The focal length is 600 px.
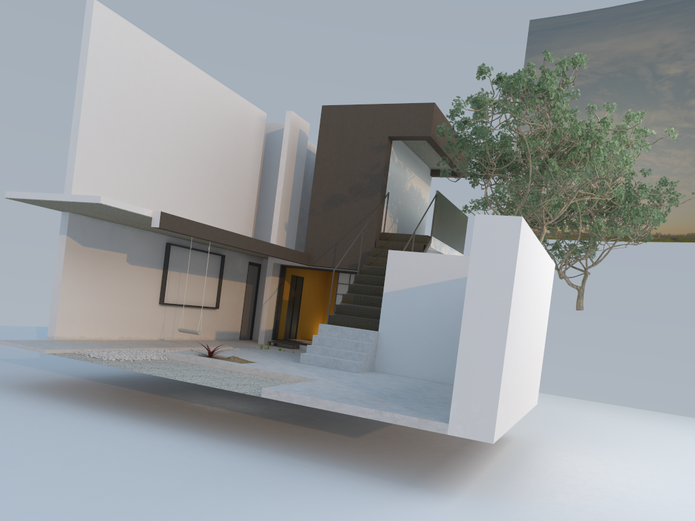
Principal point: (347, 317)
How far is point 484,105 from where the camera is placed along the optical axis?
9.54 meters

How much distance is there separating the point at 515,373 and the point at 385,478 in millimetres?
1966

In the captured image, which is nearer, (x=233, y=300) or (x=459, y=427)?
(x=459, y=427)

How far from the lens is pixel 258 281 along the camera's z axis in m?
15.8

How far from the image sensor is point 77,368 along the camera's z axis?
11.9 m

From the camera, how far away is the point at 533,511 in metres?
6.19

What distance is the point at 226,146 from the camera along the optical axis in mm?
13853

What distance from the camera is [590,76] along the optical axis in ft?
75.2

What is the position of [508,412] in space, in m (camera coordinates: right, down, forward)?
(1.85, 1.10, 6.90)

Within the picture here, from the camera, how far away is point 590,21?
23.0m

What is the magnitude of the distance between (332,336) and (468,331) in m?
5.12

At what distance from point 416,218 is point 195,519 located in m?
12.2

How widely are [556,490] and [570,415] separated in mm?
7385

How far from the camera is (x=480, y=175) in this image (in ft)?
41.0

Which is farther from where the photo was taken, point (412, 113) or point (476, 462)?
point (412, 113)

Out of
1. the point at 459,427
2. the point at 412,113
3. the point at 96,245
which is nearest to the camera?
the point at 459,427

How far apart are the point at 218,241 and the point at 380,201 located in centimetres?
420

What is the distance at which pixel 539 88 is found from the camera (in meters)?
9.57

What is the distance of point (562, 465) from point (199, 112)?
32.8 ft

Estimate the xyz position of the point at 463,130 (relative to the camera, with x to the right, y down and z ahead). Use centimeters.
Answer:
(233, -376, 1209)

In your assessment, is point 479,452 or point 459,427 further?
point 479,452

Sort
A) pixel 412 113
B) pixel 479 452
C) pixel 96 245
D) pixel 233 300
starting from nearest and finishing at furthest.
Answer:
pixel 479 452, pixel 96 245, pixel 412 113, pixel 233 300

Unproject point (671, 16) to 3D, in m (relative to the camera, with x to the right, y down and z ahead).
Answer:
(11.53, -10.69, 21.31)
